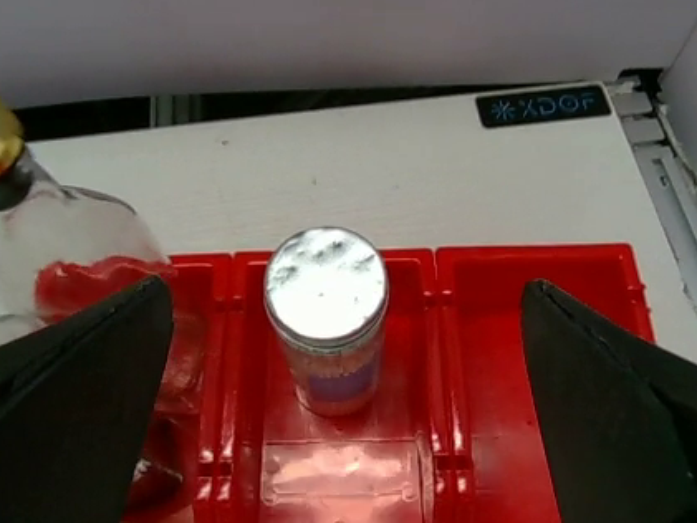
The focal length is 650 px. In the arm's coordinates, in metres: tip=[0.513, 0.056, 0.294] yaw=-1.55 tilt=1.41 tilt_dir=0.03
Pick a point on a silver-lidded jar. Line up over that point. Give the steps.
Silver-lidded jar: pixel (326, 277)
Where the gripper would land: (365, 479)
Offset right in the image ≈ -0.017 m
Offset up in the image ≈ 0.066 m
Image right, in the arm's axes = (cos(yaw), sin(yaw)) = (cos(-1.55), sin(-1.55)) = (0.021, -1.000)
Image up, in the arm's axes = (-sin(yaw), cos(yaw)) = (1.000, 0.021)
Move = offset right × image right + offset up × image up = -0.017 × (0.021, -1.000) + 0.066 × (1.000, 0.021) = (0.066, 0.018) m
Target = tip + move = (0.513, 0.056) + (0.066, 0.018) = (0.579, 0.074) m
Distance to move = √(0.066² + 0.018²) = 0.068 m
Lined up already (within 0.02 m)? 0.068 ≥ 0.02, so no
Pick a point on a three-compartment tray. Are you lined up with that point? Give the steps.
Three-compartment tray: pixel (384, 489)
Where the gripper would land: (365, 479)
Offset right in the image ≈ 0.012 m
Offset up in the image ≈ -0.005 m
Image right, in the arm's axes = (cos(yaw), sin(yaw)) = (cos(-1.55), sin(-1.55)) = (0.021, -1.000)
Image up, in the arm's axes = (-sin(yaw), cos(yaw)) = (1.000, 0.021)
Move = offset right × image right + offset up × image up = 0.012 × (0.021, -1.000) + (-0.005) × (1.000, 0.021) = (-0.005, -0.012) m
Target = tip + move = (0.513, 0.056) + (-0.005, -0.012) = (0.508, 0.044) m
Distance to move = √((-0.005)² + (-0.012)²) = 0.013 m
Lined up (within 0.02 m)? 0.013 < 0.02, so yes
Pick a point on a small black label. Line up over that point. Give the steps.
Small black label: pixel (583, 100)
Where the gripper would land: (365, 479)
Offset right in the image ≈ 0.177 m
Offset up in the image ≈ 0.300 m
Image right, in the arm's axes = (cos(yaw), sin(yaw)) = (cos(-1.55), sin(-1.55)) = (0.021, -1.000)
Image up, in the arm's axes = (-sin(yaw), cos(yaw)) = (1.000, 0.021)
Move = offset right × image right + offset up × image up = 0.177 × (0.021, -1.000) + 0.300 × (1.000, 0.021) = (0.304, -0.171) m
Target = tip + move = (0.513, 0.056) + (0.304, -0.171) = (0.817, -0.115) m
Distance to move = √(0.304² + (-0.171)²) = 0.349 m
Lined up already (within 0.02 m)? 0.349 ≥ 0.02, so no
